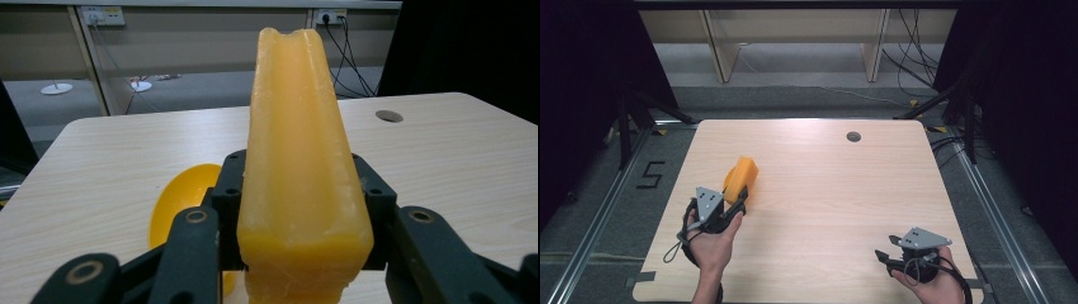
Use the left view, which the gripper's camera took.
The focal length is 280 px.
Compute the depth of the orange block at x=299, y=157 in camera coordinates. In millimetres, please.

78 mm.

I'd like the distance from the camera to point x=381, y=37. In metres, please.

1.681 m.

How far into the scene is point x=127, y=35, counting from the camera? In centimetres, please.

148.6 cm.

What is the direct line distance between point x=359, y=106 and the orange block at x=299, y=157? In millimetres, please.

525 mm.

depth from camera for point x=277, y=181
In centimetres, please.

7.3 cm.

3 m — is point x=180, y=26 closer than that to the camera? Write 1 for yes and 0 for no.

1

